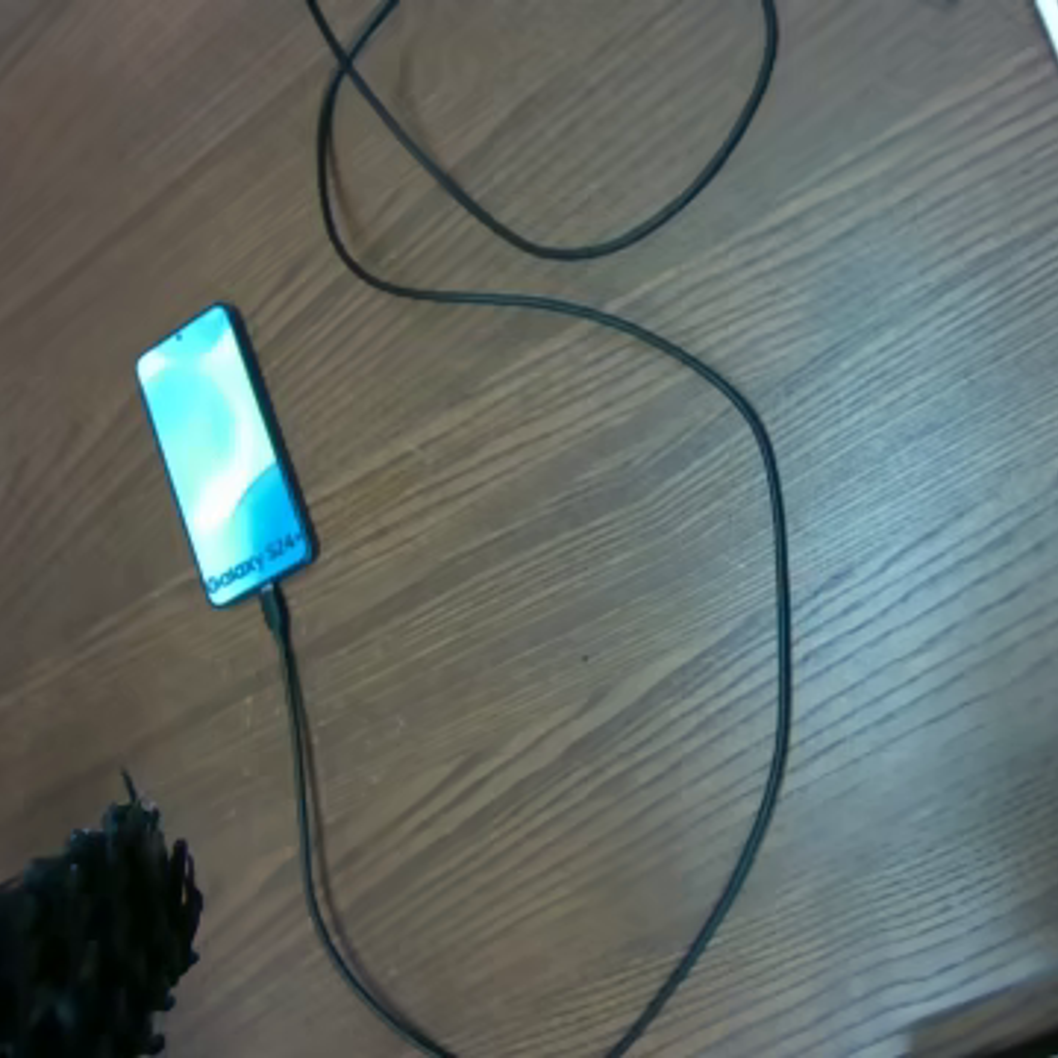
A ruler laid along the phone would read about 0.157 m.
